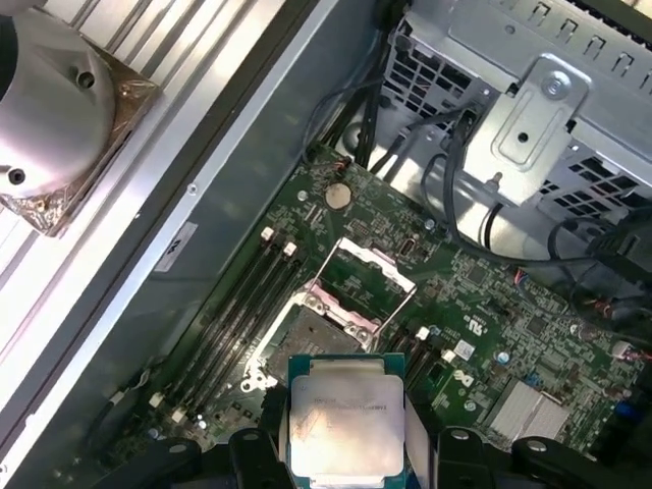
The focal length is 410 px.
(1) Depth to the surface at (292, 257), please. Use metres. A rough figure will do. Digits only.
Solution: 0.31
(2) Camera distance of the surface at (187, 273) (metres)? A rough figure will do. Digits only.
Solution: 0.25
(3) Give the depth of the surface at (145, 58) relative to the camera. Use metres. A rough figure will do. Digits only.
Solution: 0.35
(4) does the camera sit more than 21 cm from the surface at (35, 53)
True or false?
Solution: True
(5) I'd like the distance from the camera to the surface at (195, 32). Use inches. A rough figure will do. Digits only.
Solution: 14
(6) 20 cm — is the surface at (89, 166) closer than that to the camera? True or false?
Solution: False
